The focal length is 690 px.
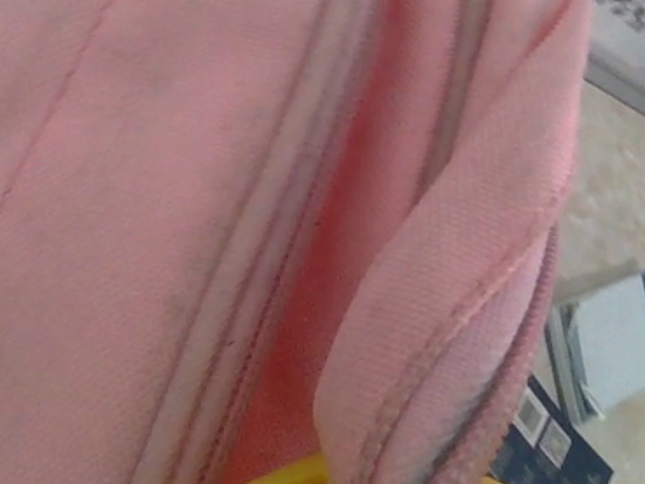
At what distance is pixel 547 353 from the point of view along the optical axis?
0.51 m

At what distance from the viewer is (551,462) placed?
0.48m

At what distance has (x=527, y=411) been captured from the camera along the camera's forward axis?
47.5 centimetres

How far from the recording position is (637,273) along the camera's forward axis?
579 mm

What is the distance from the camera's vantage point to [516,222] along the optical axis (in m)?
0.07

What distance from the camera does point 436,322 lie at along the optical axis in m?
0.07

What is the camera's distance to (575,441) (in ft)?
1.64

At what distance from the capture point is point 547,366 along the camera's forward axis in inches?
19.82

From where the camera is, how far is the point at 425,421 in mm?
63
